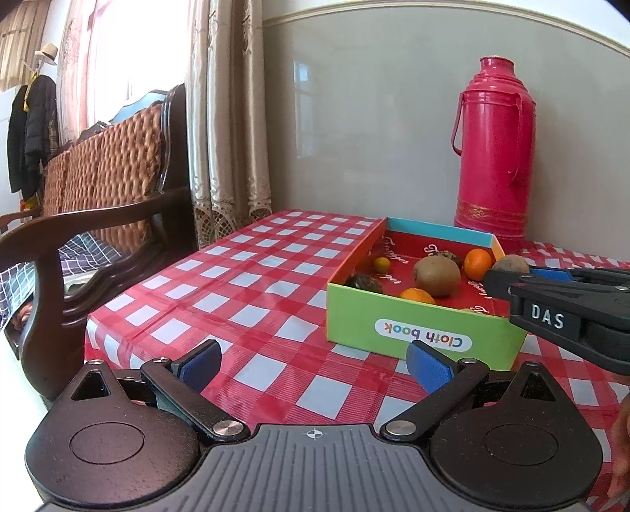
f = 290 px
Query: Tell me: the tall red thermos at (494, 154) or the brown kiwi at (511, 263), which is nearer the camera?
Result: brown kiwi
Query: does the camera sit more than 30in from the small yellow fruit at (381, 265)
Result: no
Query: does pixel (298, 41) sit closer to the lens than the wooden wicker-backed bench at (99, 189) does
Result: yes
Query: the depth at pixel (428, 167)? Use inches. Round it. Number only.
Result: 23
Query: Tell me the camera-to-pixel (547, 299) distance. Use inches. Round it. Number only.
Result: 4
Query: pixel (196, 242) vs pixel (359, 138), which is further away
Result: pixel (196, 242)
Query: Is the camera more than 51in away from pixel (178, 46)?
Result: no
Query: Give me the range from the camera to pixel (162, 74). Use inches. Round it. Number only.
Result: 34
